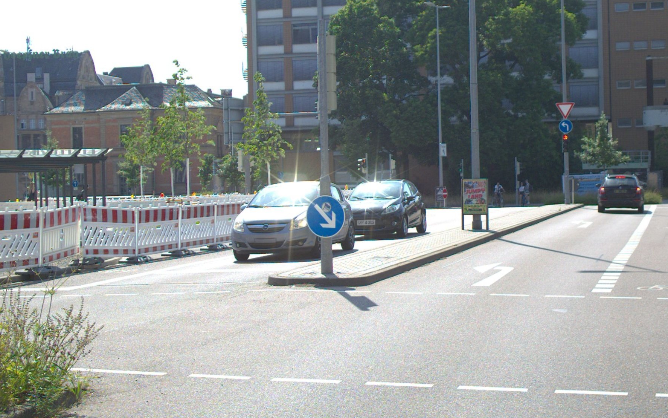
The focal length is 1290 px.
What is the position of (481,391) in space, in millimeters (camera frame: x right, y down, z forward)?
(1065, 1304, 9317)

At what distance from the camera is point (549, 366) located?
10.5 m

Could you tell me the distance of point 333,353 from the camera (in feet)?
37.0

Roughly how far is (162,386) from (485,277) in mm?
10507

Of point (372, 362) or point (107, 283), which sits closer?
point (372, 362)

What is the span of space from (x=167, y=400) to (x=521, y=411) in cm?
239

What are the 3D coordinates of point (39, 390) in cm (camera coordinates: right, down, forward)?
(-184, 113, 806)

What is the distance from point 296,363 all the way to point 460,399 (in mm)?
1973

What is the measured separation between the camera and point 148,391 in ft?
30.3

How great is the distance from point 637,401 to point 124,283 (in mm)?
12576

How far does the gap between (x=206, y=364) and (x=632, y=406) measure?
353 centimetres

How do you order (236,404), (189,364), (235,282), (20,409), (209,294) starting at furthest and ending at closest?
1. (235,282)
2. (209,294)
3. (189,364)
4. (236,404)
5. (20,409)

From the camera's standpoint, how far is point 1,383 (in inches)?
311

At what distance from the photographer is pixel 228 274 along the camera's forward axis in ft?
68.3

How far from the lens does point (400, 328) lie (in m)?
13.1

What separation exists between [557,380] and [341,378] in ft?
5.34

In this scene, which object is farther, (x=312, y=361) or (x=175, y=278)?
(x=175, y=278)

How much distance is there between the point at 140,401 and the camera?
8.81 metres

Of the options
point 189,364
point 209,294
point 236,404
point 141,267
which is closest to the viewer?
point 236,404

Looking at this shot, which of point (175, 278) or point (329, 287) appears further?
point (175, 278)

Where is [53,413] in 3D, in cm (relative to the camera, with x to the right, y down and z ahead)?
(-170, 123, 781)

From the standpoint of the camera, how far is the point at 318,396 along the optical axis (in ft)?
30.1

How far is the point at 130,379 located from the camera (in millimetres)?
9816
